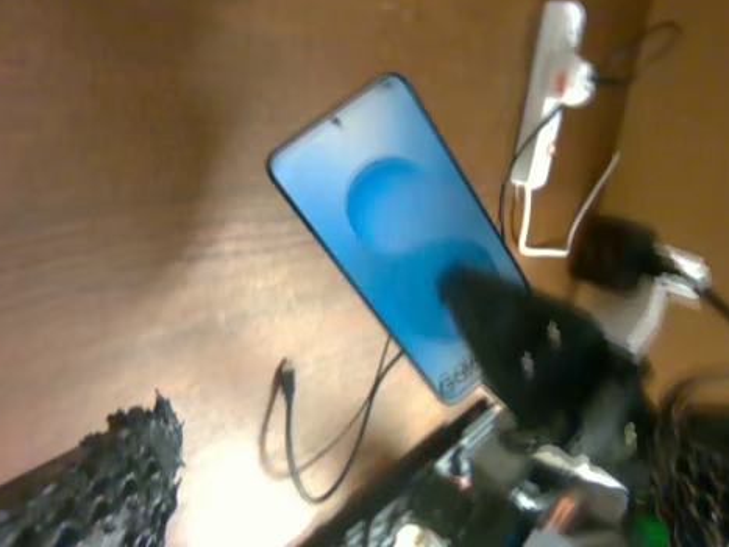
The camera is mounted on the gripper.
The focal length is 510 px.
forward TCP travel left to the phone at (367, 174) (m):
0.149
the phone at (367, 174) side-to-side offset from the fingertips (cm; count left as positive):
+2.5
